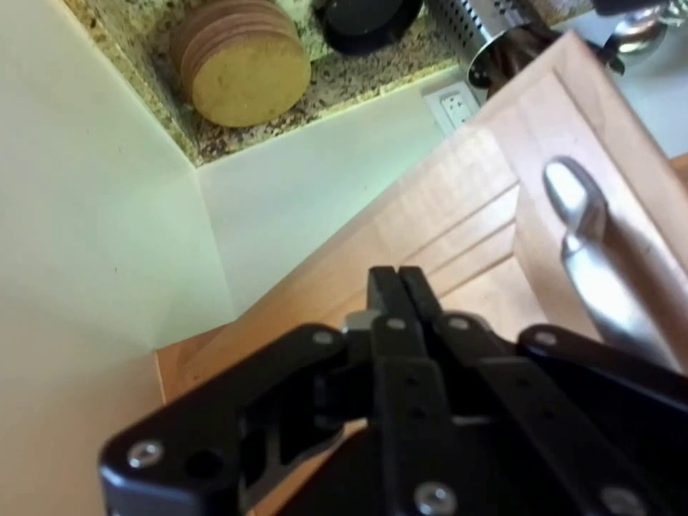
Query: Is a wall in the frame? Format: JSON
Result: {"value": true}
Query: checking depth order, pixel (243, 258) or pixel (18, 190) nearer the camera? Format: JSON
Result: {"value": "pixel (18, 190)"}
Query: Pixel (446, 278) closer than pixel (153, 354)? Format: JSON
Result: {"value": true}
